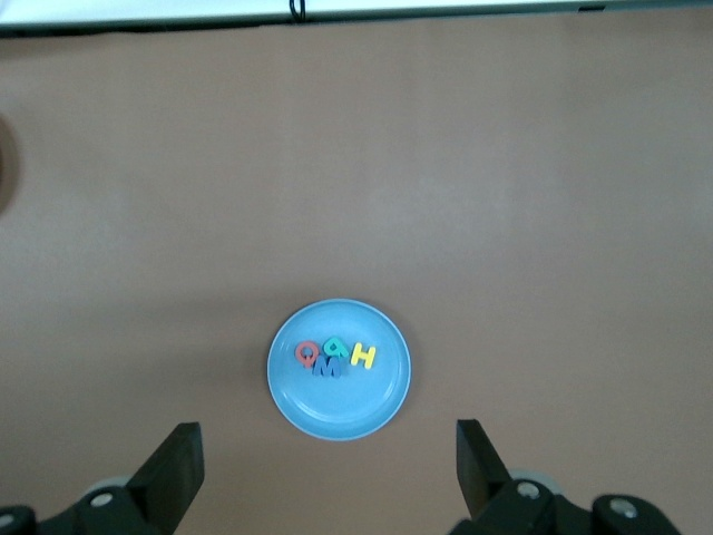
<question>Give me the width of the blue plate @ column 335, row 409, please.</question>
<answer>19.9 centimeters</answer>
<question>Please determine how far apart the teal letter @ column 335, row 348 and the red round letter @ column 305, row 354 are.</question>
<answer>4.3 centimeters</answer>
